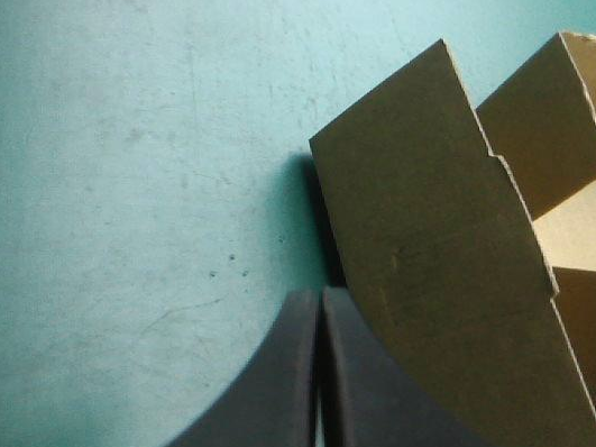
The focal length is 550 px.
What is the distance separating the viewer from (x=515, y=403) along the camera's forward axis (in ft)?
0.693

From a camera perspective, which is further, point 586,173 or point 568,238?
point 568,238

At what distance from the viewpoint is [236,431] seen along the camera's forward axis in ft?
0.231

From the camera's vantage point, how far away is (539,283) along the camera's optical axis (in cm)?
20.2

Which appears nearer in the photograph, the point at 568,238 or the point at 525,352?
the point at 525,352

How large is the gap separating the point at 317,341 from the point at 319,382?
0.011m

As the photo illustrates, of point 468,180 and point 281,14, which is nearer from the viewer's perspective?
point 468,180

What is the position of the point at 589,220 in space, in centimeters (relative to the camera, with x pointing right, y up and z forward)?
(22.4, 0.2, 42.5)

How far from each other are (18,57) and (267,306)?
17.1 centimetres

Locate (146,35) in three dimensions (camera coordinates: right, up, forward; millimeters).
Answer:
(-83, 104, 304)

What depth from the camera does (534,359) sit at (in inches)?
8.07

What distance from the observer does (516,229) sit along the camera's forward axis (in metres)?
0.208

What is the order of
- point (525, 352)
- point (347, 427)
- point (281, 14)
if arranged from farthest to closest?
point (281, 14)
point (525, 352)
point (347, 427)

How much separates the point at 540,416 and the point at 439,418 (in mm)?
155

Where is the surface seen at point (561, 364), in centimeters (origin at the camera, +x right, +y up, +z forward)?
(9.3, -4.9, 19.8)

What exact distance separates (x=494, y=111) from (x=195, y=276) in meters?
0.178

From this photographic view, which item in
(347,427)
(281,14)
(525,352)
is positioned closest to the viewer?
(347,427)

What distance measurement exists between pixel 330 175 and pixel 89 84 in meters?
0.131

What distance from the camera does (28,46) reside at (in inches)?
10.70

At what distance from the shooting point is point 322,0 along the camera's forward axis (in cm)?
37.7

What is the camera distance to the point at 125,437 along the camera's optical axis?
0.791ft

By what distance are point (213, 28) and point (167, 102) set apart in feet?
0.204

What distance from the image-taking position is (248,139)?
314 millimetres
